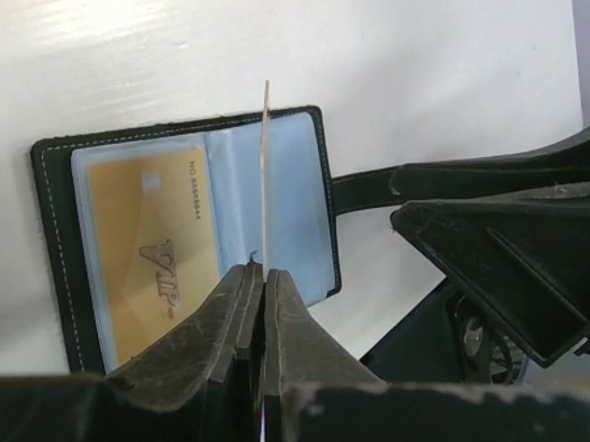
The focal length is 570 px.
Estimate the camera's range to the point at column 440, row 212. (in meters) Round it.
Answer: 0.22 meters.
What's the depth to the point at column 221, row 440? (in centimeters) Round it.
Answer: 7 centimeters.
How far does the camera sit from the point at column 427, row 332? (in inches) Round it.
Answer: 16 inches.
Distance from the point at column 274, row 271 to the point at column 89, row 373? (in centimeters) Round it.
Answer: 11 centimeters.
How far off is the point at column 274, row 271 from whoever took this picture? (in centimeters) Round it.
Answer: 13 centimeters.
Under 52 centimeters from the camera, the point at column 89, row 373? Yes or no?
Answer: Yes.
